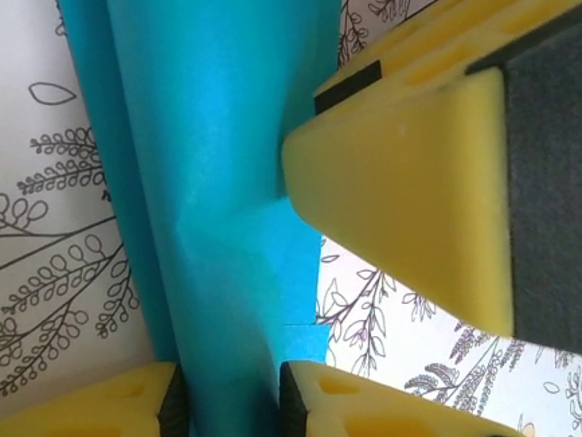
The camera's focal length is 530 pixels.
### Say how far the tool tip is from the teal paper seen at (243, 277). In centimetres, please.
2.0 centimetres in a straight line.

